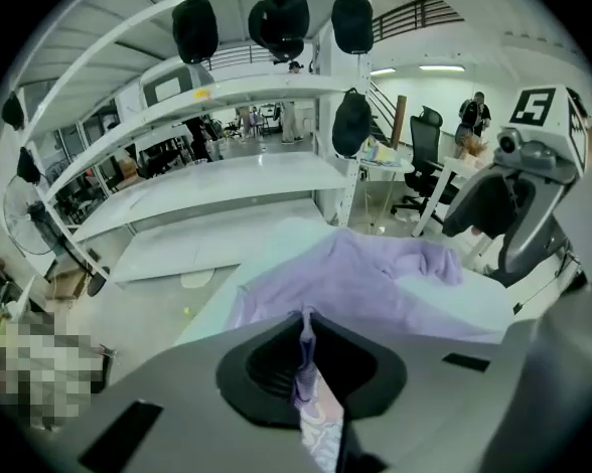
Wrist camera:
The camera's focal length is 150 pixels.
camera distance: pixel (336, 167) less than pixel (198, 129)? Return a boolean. true
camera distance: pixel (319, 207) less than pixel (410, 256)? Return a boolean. false
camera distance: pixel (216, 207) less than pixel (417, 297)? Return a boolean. false
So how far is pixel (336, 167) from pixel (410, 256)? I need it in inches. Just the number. 27.6
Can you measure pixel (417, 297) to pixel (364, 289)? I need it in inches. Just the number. 3.8
